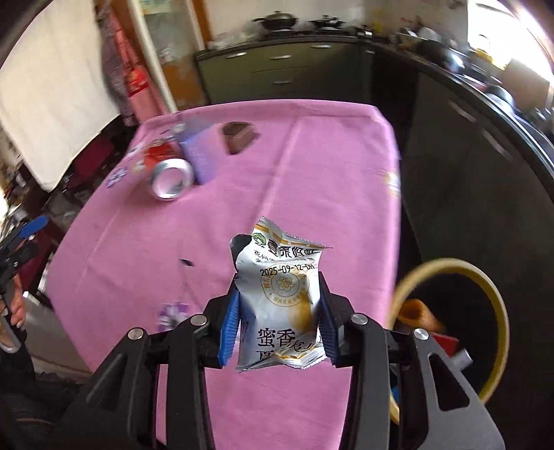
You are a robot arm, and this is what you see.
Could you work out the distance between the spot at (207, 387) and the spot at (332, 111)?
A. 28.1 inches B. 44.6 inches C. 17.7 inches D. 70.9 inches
C
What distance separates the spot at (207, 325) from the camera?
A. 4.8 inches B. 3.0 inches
B
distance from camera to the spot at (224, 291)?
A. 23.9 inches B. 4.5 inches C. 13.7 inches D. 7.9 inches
D
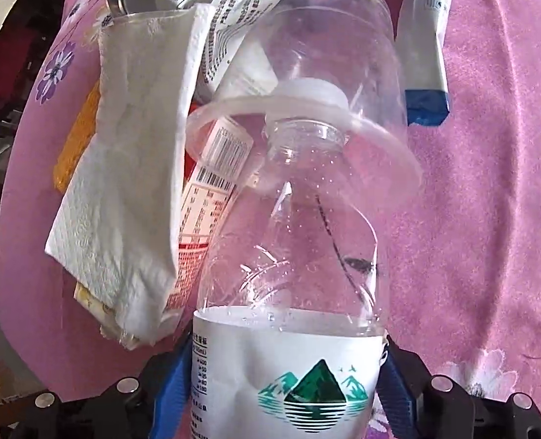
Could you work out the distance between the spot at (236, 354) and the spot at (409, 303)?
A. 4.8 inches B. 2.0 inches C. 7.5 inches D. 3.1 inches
D
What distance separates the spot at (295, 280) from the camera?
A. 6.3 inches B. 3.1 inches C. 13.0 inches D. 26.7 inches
B
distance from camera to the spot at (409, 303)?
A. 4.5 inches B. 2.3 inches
A
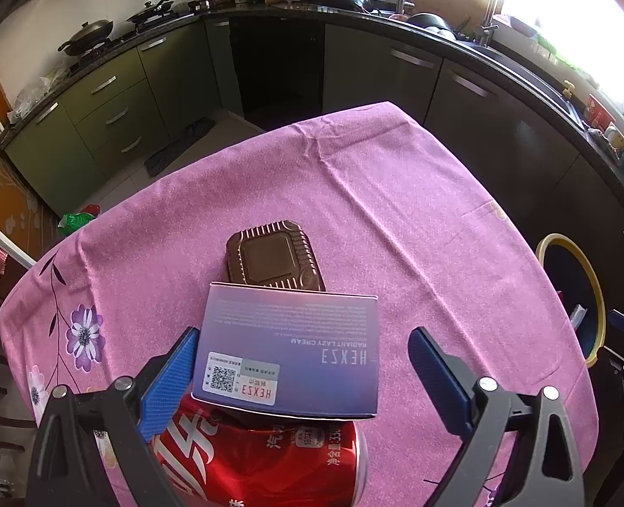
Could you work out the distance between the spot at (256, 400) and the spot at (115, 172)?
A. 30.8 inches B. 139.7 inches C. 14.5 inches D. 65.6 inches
D
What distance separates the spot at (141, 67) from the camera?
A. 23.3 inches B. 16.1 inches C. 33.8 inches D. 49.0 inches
C
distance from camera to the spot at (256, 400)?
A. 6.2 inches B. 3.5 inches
B
